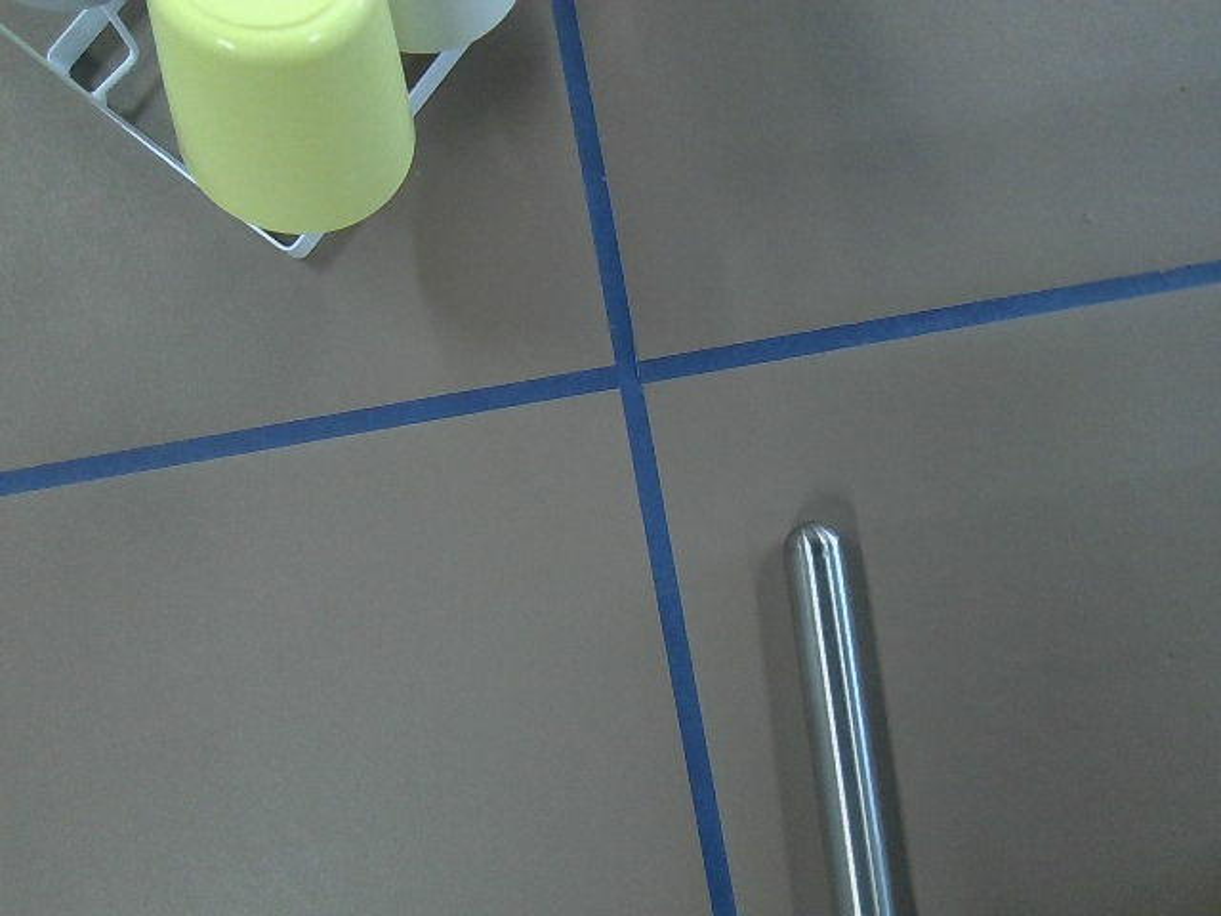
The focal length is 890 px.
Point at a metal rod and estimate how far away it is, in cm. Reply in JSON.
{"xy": [836, 705], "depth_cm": 35.6}
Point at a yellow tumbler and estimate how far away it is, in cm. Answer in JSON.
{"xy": [287, 90], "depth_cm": 23.3}
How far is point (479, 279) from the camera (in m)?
0.374
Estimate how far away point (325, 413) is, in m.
0.372
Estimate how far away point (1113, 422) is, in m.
0.377
